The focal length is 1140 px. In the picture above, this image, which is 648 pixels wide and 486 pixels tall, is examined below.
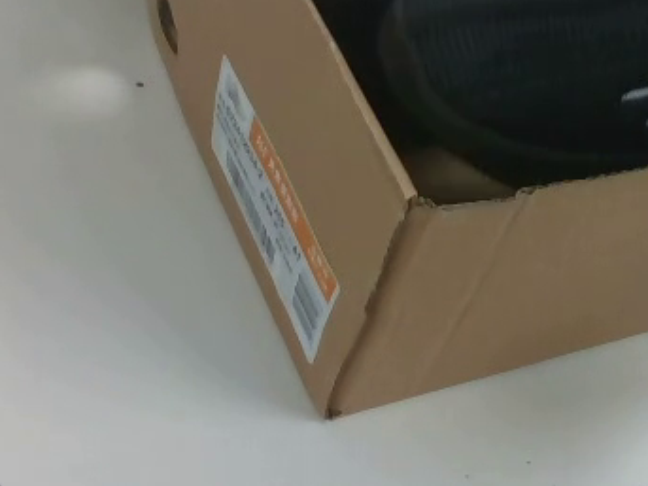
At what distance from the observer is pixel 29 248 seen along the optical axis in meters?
0.438

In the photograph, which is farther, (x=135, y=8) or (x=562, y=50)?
(x=135, y=8)

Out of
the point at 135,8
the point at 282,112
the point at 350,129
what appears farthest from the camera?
the point at 135,8

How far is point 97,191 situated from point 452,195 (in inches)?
5.62

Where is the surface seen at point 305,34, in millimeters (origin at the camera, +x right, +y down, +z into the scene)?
(-6, -64, 358)

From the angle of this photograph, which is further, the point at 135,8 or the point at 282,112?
the point at 135,8

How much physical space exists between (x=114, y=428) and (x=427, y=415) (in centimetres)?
11.6

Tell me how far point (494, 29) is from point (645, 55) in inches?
2.16

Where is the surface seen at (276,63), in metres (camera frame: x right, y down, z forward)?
(-0.015, -0.059, 0.382)

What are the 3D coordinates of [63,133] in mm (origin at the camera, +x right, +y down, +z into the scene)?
(-106, -44, 476)

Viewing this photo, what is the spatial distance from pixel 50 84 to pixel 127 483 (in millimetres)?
187

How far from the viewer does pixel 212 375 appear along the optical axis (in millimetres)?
419

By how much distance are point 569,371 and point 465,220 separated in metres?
0.154

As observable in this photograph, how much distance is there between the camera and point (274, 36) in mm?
380

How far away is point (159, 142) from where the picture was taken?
1.586ft

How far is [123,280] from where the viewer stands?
1.434 feet

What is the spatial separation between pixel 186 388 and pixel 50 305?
0.060m

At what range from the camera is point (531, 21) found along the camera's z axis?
406 mm

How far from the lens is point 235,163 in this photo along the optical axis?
1.438 ft

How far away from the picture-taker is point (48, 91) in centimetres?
48.9

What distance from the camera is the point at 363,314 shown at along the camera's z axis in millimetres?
356

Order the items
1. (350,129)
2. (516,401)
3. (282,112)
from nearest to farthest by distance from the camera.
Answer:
(350,129) < (282,112) < (516,401)
